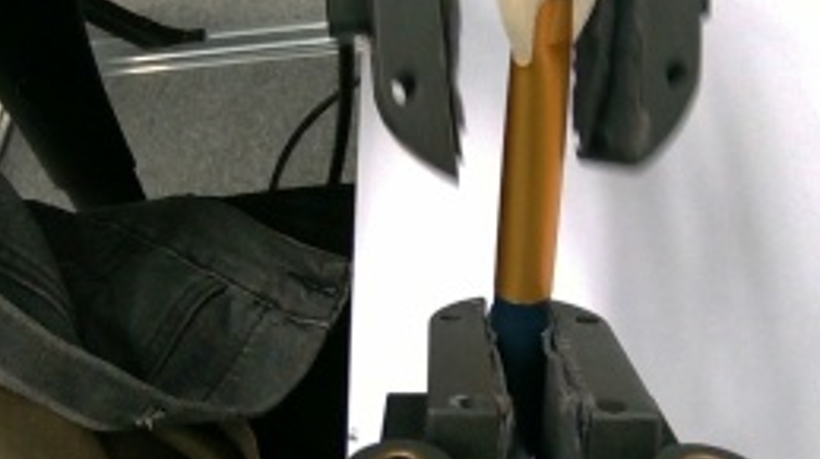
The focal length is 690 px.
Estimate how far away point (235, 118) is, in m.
1.172
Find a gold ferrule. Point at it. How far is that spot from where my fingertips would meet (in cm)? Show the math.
Where the fingertips would meet: at (496, 344), depth ~ 11.2 cm
Gold ferrule: at (539, 80), depth ~ 8.2 cm
Forward = object depth - fingertip depth = 8.2 - 11.2 = -3.0 cm
Right of the fingertips ~ 0.3 cm
Down from the fingertips ~ -3.3 cm
Straight-line distance = sqrt(forward**2 + right**2 + down**2) = sqrt((-3.0)**2 + 0.3**2 + (-3.3)**2) = 4.5 cm
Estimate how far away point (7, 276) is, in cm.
25.3
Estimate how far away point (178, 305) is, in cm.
32.1
